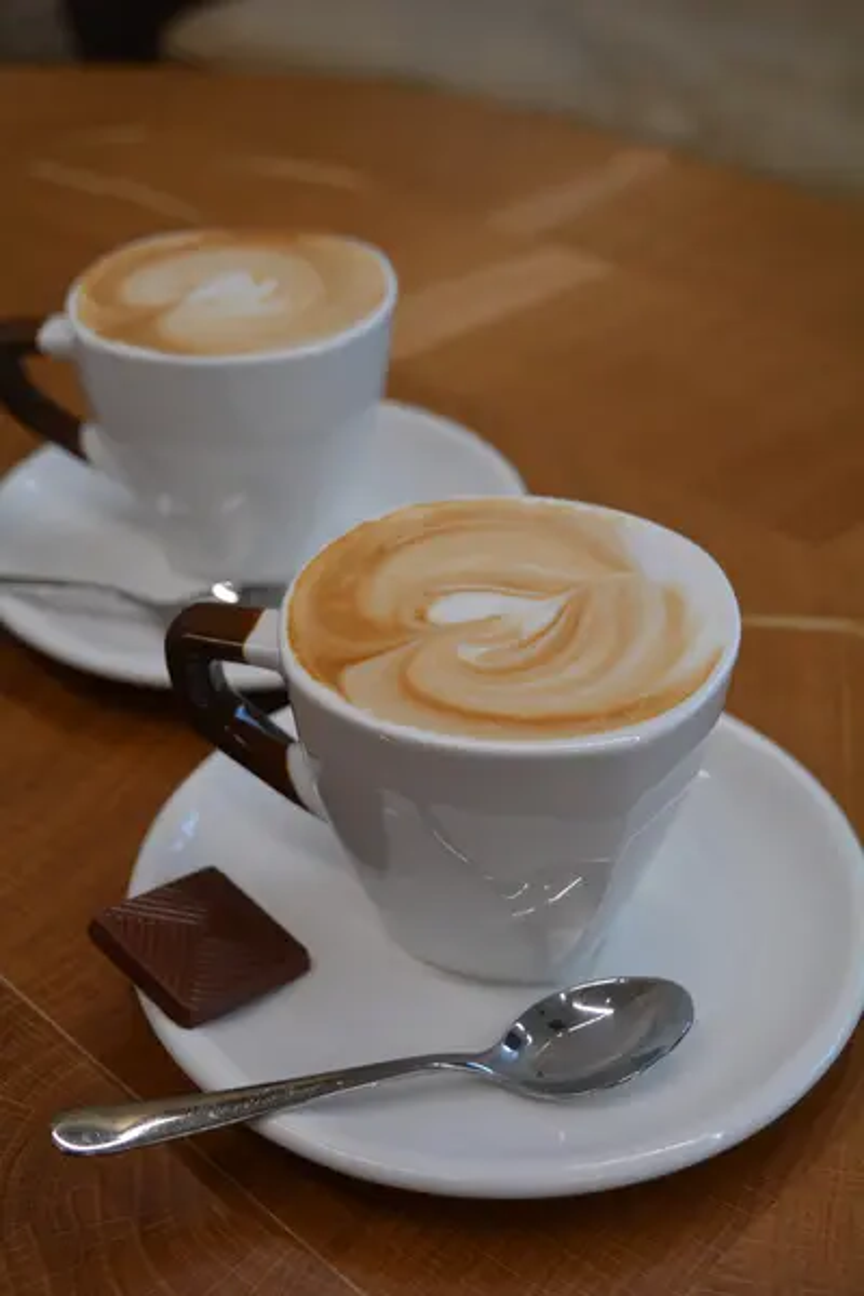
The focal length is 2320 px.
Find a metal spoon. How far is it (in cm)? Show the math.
Pixel: (515, 1063)
Edge pixels: (52, 1137), (692, 1016)
Size in pixels = √((692 - 52)² + (1137 - 1016)²) = 651 px
Actual size ≈ 13.1 cm
Depth = focal length × actual size / size in pixels = 2320 × 13.1 / 651 = 46.7 cm
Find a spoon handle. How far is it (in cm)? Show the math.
Pixel: (221, 1107)
Edge pixels: (52, 1137), (471, 1059)
Size in pixels = √((471 - 52)² + (1137 - 1059)²) = 426 px
Actual size ≈ 8.2 cm
Depth = focal length × actual size / size in pixels = 2320 × 8.2 / 426 = 44.7 cm
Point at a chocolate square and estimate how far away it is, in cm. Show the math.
Pixel: (199, 947)
Edge pixels: (89, 927), (307, 966)
Size in pixels = √((307 - 89)² + (966 - 927)²) = 221 px
Actual size ≈ 4.7 cm
Depth = focal length × actual size / size in pixels = 2320 × 4.7 / 221 = 49.3 cm
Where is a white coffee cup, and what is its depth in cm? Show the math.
Pixel: (469, 798)
Edge pixels: (193, 724), (668, 819)
Size in pixels = √((668 - 193)² + (819 - 724)²) = 484 px
Actual size ≈ 9.7 cm
Depth = focal length × actual size / size in pixels = 2320 × 9.7 / 484 = 46.5 cm
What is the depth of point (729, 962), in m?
0.49
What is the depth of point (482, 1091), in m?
0.46
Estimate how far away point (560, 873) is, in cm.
46.7
